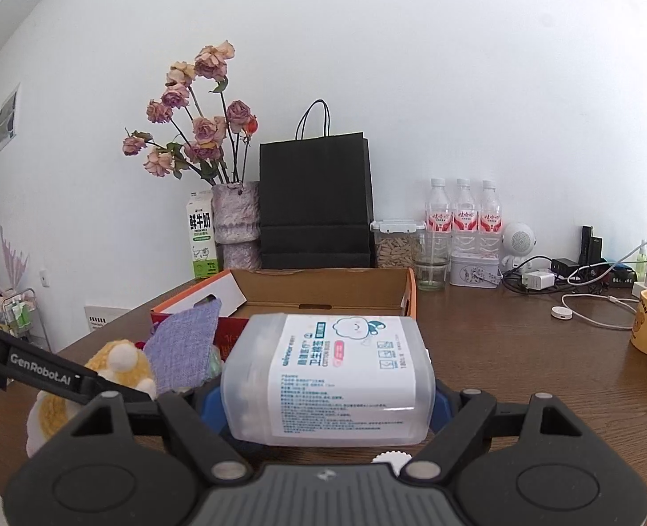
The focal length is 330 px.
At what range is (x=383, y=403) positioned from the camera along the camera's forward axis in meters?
0.102

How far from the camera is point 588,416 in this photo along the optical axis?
0.722 ft

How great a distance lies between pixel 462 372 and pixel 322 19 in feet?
2.970

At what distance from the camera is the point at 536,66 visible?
0.616 meters

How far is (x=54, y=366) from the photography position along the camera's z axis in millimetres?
111

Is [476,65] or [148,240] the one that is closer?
[476,65]

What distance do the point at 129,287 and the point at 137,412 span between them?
1.221m

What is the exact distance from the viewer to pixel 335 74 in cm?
76.4

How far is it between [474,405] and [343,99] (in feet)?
2.736

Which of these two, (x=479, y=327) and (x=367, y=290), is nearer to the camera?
(x=479, y=327)

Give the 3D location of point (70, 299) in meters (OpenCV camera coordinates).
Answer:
(-1.205, 0.140, 1.230)

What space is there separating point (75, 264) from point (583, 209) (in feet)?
6.093

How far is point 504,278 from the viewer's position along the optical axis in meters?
0.666

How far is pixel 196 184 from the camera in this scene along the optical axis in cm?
92.9

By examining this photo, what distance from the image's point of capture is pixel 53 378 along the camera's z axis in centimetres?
10.9

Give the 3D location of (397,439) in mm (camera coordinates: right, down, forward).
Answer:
(27, 63, 104)

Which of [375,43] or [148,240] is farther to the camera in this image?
[148,240]

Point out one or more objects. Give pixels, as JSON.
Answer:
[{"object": "clear cotton swab box", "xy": [331, 383]}]
